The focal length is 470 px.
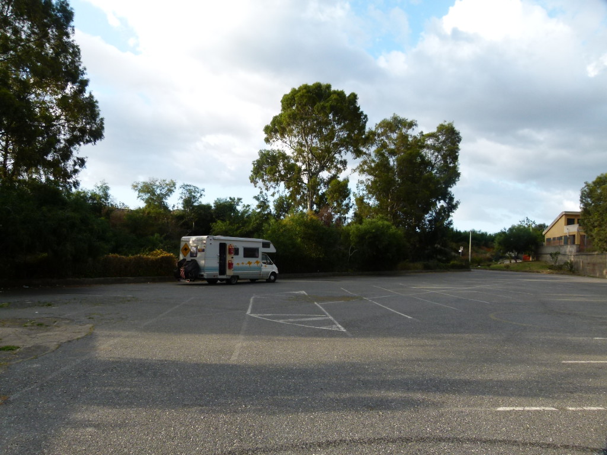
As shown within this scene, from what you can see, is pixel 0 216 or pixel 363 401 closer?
pixel 363 401

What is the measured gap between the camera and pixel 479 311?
50.3 ft

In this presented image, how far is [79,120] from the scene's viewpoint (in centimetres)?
2319

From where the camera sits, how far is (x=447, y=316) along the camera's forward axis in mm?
13898

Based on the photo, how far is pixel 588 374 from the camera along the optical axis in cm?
684

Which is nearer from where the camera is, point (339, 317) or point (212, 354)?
point (212, 354)

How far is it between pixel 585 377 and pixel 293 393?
170 inches

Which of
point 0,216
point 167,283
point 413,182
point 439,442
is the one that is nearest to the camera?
point 439,442

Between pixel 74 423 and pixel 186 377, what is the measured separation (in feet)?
6.16

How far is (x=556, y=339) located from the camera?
32.7 ft

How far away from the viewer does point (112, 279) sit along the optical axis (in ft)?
82.4

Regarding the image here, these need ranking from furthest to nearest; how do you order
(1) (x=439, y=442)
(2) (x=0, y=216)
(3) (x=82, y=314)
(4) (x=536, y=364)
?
(2) (x=0, y=216) > (3) (x=82, y=314) > (4) (x=536, y=364) > (1) (x=439, y=442)

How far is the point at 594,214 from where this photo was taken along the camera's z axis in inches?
2194

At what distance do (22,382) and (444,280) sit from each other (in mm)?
32620

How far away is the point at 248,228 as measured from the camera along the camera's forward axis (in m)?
41.7

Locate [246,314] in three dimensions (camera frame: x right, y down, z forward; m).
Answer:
(-1.62, 2.47, 13.16)

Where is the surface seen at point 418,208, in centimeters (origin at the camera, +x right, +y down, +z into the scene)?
(1348, -225, 5453)

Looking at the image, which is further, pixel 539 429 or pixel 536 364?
pixel 536 364

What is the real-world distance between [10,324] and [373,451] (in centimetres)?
963

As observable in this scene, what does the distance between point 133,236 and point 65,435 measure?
3365 cm

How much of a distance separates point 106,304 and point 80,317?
9.72 feet

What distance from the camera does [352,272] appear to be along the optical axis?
42531mm

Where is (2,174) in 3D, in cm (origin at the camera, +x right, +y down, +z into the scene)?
(-1391, -245, 2156)
